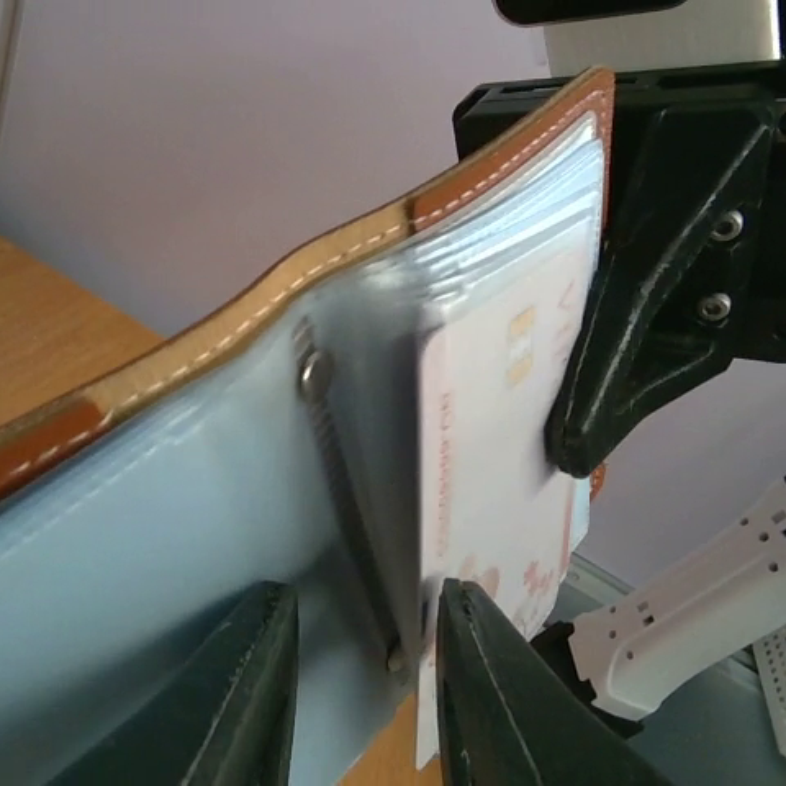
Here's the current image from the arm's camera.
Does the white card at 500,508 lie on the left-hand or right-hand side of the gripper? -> right
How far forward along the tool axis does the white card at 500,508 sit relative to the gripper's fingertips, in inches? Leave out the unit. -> 0.6
